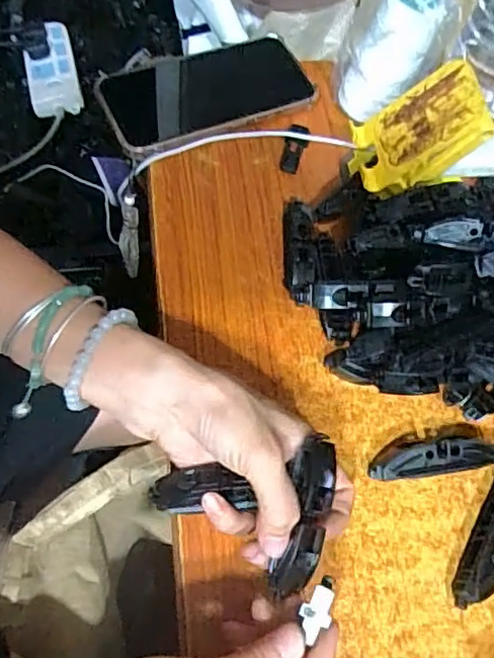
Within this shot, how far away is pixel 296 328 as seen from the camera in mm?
404

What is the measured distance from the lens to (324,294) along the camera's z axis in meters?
0.377

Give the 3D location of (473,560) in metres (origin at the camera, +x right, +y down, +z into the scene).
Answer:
(0.128, 0.131, 0.350)

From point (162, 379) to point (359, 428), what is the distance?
0.469 ft

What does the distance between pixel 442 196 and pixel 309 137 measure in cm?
11.4

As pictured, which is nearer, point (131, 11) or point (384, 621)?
point (384, 621)

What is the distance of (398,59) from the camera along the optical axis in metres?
0.436

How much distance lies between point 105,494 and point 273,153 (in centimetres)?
33.0

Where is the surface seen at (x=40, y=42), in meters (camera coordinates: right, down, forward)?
(-0.329, -0.458, 0.902)

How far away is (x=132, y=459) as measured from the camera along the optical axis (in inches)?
21.12

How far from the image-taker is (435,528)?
363 millimetres

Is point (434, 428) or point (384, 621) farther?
point (434, 428)

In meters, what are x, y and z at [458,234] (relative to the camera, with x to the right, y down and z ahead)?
(0.138, -0.062, 0.395)

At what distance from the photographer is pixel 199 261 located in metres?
0.412

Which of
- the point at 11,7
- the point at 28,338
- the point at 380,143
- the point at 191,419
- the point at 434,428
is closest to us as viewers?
the point at 191,419

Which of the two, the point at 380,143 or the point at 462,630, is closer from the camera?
the point at 462,630

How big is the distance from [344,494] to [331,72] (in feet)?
1.180

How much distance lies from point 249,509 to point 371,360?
0.402 ft

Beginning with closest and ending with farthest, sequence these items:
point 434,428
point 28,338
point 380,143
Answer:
point 28,338
point 434,428
point 380,143

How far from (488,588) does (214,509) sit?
0.162 meters

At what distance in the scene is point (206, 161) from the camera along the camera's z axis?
17.76 inches

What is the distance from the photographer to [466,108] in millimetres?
388

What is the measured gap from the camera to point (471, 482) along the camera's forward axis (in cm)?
37.7
